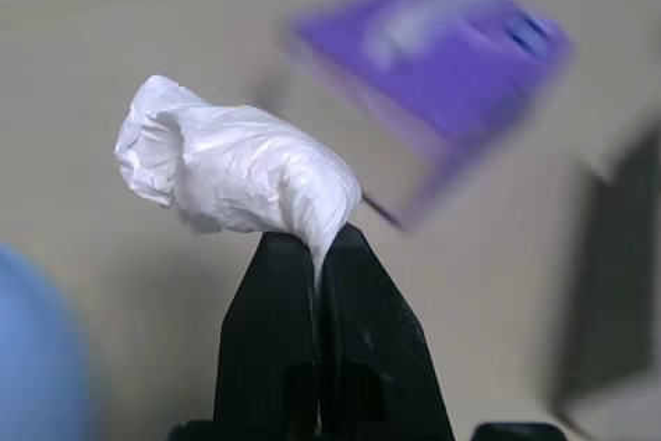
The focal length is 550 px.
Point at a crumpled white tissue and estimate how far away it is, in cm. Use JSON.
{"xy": [229, 170], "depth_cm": 11.7}
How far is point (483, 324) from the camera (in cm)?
23.2
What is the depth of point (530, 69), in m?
0.258
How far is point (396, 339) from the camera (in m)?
0.084
